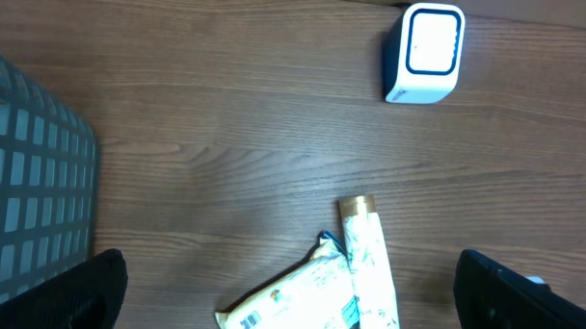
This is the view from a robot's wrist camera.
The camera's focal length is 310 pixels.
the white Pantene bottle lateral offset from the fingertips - Right: 10.5 centimetres
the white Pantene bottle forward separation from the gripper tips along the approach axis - 24.3 centimetres
